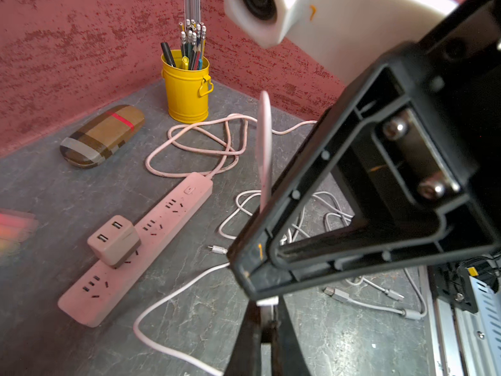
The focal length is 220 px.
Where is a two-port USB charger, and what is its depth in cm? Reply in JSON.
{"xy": [114, 239], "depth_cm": 23.4}
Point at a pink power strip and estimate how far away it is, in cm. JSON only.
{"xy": [160, 222], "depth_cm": 30.7}
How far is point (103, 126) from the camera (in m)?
0.39
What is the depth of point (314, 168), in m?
0.07
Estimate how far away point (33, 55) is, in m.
0.35
